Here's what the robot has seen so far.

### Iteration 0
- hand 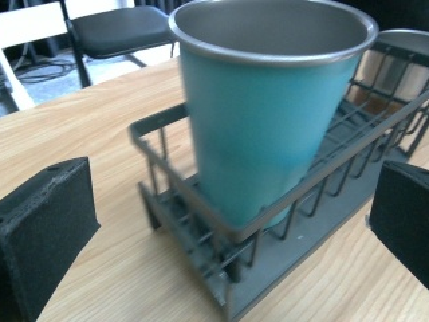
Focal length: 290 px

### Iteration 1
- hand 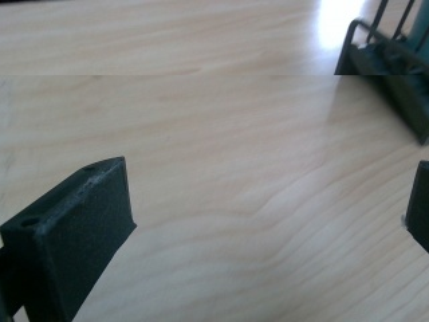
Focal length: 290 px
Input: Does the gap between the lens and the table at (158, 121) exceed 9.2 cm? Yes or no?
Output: yes
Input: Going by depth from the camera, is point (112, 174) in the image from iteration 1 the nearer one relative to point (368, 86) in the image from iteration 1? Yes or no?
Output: yes
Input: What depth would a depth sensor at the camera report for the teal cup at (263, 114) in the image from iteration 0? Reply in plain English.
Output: I'd say 11.2 cm.
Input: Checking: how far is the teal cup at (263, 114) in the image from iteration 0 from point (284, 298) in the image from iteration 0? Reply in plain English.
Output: My estimate is 14.0 cm.
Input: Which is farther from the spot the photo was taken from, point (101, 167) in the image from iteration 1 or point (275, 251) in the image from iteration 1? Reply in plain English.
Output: Point (275, 251) in the image from iteration 1 is the farther one.
